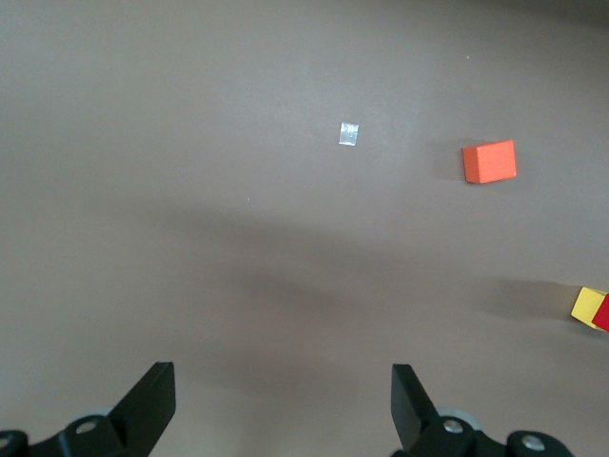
* **the orange cube at (489, 161) L/R of the fingertips:** right
* **forward reach from the gripper tips to the orange cube at (489, 161):** 334 mm
* **the orange cube at (489, 161) vertical offset from gripper line, end-effector frame:** 128 mm up
